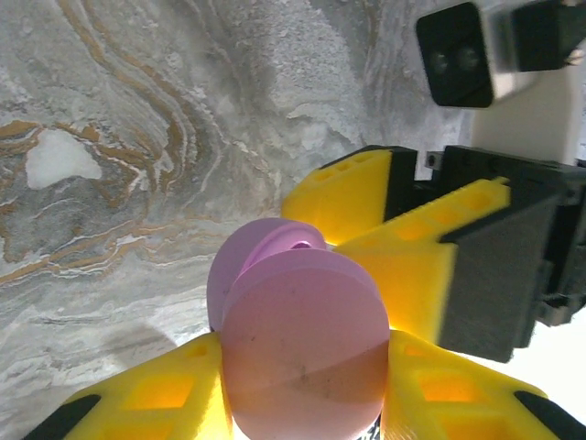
point (24, 258) camera distance (mm) ... 112
viewer distance to point (411, 145) (mm) ... 328
front-most of point (222, 123), point (294, 302) ... point (294, 302)
more distant of point (560, 96) / point (354, 420) ... point (560, 96)
